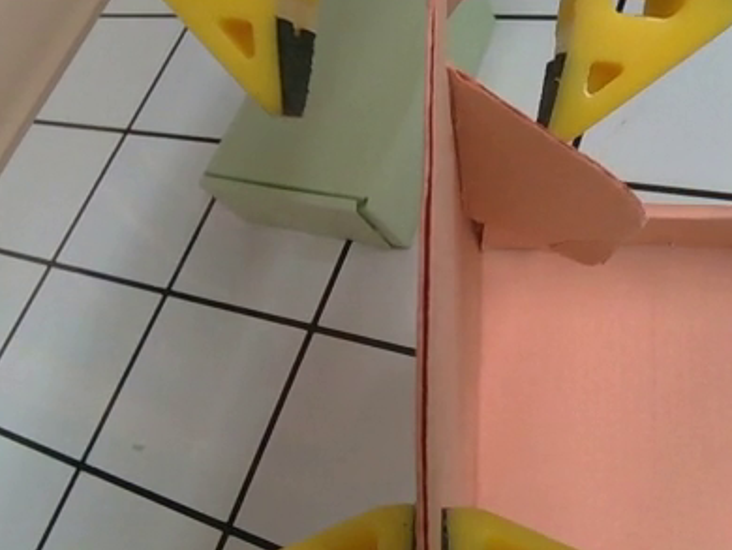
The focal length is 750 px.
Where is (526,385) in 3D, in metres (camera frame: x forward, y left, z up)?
(0.227, -0.050, -0.034)

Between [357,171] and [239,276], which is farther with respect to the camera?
[239,276]

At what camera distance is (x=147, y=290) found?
426mm

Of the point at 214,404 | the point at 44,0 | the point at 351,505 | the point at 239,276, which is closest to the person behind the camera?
the point at 351,505

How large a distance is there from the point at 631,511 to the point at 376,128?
0.689 ft

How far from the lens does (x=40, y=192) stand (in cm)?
50.9

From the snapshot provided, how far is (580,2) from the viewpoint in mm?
102

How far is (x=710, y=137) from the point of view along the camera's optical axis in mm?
323

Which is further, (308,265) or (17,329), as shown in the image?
(17,329)

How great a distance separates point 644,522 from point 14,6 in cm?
56.3

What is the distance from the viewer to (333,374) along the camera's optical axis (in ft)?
1.151

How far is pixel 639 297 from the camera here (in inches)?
8.85

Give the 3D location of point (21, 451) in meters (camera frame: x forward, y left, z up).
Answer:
(0.410, 0.184, -0.095)

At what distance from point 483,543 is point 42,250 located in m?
0.457

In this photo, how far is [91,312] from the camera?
438mm

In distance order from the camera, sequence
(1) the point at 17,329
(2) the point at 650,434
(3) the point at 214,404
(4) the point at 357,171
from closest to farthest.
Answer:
(2) the point at 650,434 < (4) the point at 357,171 < (3) the point at 214,404 < (1) the point at 17,329

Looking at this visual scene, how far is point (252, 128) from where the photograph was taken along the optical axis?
1.280ft

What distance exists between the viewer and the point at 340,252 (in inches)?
15.01

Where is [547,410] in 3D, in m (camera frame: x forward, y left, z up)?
(0.224, -0.056, -0.041)

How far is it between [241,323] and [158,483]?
0.086 metres

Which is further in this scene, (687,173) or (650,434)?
(687,173)

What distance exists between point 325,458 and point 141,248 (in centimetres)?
18.6

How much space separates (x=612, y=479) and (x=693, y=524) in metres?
0.027
